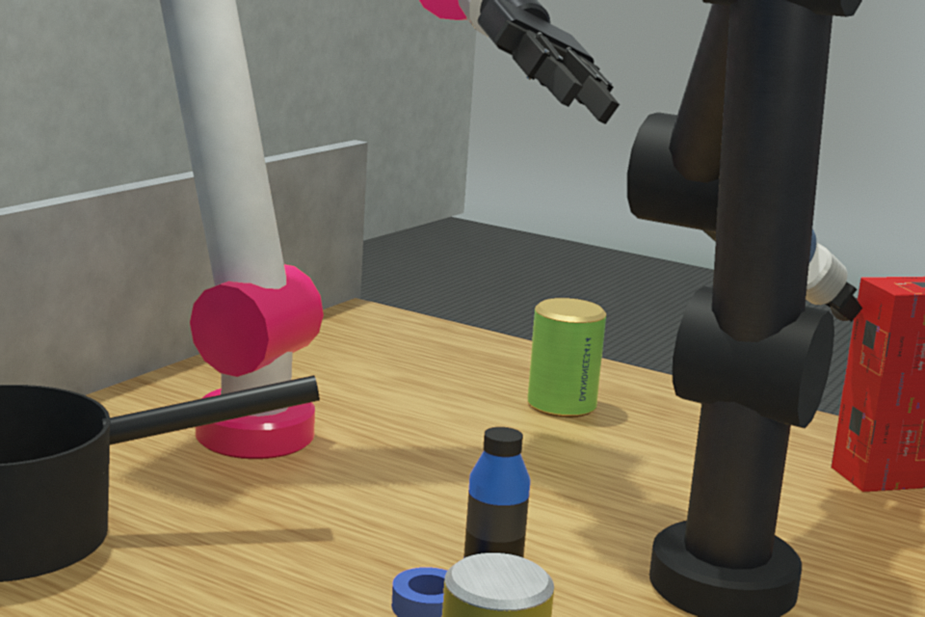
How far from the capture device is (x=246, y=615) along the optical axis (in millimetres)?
986

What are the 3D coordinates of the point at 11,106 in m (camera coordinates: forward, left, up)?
(4.122, 1.373, 0.614)

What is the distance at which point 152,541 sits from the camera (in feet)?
3.566

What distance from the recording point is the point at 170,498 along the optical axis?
3.817 feet

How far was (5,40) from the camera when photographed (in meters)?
4.053

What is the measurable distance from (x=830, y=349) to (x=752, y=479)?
0.377 feet

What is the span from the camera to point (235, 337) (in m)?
1.228

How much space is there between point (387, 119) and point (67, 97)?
175.4cm

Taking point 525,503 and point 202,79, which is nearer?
point 525,503

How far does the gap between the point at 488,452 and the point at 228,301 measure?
32.2 cm

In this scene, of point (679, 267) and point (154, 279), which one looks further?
point (679, 267)

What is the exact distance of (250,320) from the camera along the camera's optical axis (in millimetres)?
1217

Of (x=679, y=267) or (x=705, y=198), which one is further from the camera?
(x=679, y=267)

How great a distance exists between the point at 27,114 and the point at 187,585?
3451 mm

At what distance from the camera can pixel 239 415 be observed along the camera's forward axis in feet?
3.605

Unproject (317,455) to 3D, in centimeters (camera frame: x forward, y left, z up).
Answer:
(127.4, 13.6, -13.8)

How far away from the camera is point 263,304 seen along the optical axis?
3.993 feet
